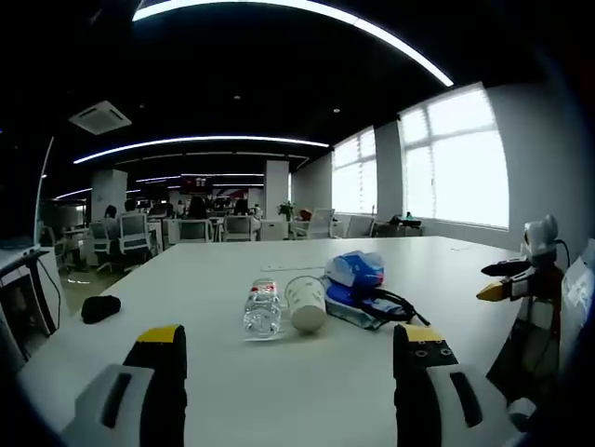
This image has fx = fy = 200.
**If the thin white strip at 214,137 and the white paper cup at 304,291 exchange spots in this image, where does the white paper cup at 304,291 sit relative to the thin white strip at 214,137, right or left?**
left

**Reading the photo row by row from the top, which of the white paper cup at 304,291 or the thin white strip at 214,137 would you reach first?**
the thin white strip

**Suppose a depth-based mist overlay is applied to the picture. Which of the thin white strip at 214,137 or the white paper cup at 304,291 would be hidden less by the mist?**
the white paper cup

**Someone ordered these by distance from the lens, farthest first: the white paper cup at 304,291, then the thin white strip at 214,137. Is that correct or wrong?**
wrong

**Trimming the picture strip by strip from its top, does the thin white strip at 214,137 survive longer than the white paper cup at 304,291?**
no

**Which way should a wrist camera swing, right or left, to re-center its view from the thin white strip at 214,137 to the white paper cup at 304,291?**
right

